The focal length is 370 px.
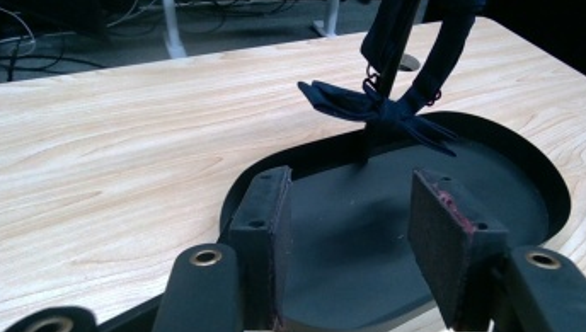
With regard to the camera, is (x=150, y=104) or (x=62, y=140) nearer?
(x=62, y=140)

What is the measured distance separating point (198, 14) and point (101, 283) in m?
1.93

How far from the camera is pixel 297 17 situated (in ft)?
6.63

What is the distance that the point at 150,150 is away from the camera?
333mm

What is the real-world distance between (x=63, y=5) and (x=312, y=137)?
1.46 metres

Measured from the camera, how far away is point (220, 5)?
6.690 feet

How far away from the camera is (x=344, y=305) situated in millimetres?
244

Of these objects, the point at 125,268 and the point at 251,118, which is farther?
the point at 251,118

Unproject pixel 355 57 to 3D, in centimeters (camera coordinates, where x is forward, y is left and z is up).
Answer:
(48.2, -8.1, 14.2)

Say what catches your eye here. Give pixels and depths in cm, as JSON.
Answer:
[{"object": "black oval tray", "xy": [499, 133], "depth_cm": 35.1}]

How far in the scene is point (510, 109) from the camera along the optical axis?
0.43m

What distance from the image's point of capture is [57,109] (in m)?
0.36

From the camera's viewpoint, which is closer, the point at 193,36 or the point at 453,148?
the point at 453,148

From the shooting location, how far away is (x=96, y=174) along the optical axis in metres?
0.31

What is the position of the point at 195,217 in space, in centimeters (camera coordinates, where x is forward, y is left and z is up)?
(28.8, 7.5, -3.9)

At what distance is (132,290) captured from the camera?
0.24 meters

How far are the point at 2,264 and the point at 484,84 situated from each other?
0.52m

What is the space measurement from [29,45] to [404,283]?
1898 mm
